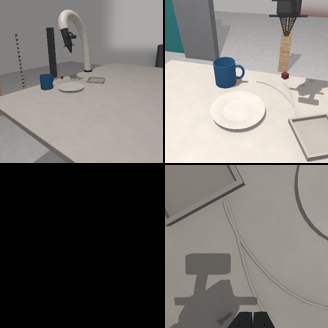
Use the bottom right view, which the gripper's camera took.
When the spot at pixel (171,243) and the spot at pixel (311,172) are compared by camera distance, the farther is the spot at pixel (171,243).
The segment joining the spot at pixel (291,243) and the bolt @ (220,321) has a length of 6.4 in.
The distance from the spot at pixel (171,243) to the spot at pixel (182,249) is 0.8 in.
